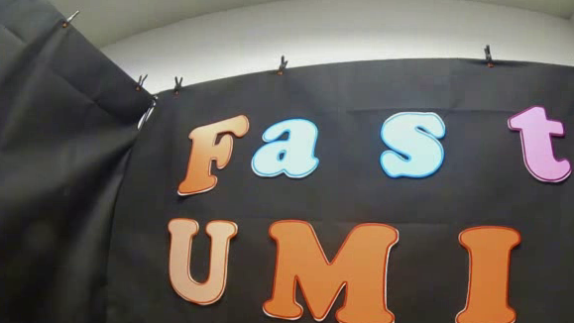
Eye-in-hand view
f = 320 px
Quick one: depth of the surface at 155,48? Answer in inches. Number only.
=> 89.4
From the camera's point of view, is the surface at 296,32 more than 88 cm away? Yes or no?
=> Yes.
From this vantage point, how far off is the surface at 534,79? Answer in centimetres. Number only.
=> 78.1
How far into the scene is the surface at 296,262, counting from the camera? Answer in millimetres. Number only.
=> 763
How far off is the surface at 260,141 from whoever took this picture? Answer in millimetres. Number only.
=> 1029
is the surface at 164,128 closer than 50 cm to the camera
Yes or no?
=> No.
